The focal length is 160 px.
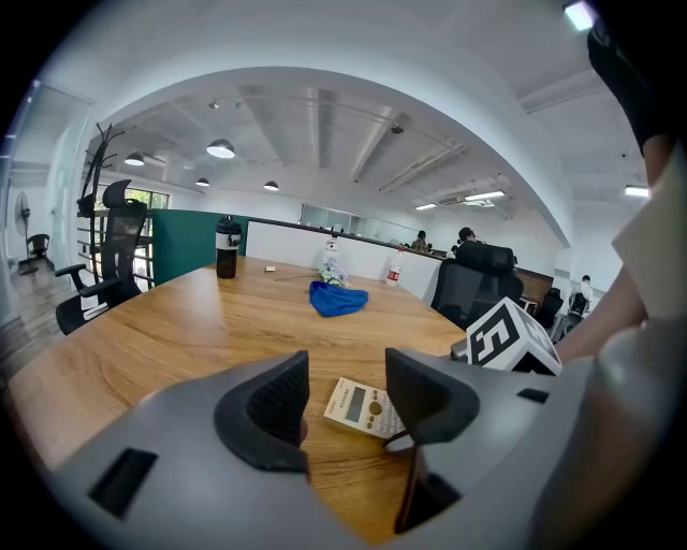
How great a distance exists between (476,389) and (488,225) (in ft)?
17.984

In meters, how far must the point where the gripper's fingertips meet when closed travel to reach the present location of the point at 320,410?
0.145

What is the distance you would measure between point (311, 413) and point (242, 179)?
653.2 centimetres

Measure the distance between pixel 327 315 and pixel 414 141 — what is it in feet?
13.392

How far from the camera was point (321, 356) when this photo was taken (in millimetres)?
277

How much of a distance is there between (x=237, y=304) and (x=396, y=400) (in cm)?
41.9

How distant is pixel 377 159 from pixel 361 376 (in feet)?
16.389

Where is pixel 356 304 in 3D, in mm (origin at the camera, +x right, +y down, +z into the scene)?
(43, 98, 514)

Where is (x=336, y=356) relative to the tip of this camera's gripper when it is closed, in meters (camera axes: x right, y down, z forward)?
(-0.021, 0.101, 0.175)

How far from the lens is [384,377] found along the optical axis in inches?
9.88

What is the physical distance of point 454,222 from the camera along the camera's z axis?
4512mm

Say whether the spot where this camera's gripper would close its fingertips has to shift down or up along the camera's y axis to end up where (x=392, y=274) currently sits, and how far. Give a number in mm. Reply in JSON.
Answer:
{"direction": "up", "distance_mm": 52}

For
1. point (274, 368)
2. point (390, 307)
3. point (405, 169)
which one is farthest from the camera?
point (405, 169)

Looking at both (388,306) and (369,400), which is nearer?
(369,400)

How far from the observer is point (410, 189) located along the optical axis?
16.283ft

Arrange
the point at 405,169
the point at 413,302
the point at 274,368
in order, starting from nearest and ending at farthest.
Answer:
1. the point at 274,368
2. the point at 413,302
3. the point at 405,169

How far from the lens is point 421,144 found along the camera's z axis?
2772 mm

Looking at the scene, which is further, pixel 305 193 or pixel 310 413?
pixel 305 193

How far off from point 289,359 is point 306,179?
5956 millimetres

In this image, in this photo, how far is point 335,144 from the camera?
11.705 feet

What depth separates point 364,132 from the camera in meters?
2.919

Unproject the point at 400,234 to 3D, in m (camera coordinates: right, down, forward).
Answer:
(2.028, -1.401, 5.470)

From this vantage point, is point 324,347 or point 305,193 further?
point 305,193

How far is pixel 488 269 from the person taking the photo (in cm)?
76.9

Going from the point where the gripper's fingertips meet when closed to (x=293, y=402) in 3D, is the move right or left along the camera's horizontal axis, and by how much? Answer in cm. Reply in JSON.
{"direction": "left", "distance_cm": 3.4}

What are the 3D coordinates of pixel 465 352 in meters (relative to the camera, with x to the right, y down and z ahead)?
(0.133, 0.086, 0.142)

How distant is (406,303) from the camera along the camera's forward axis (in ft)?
2.204
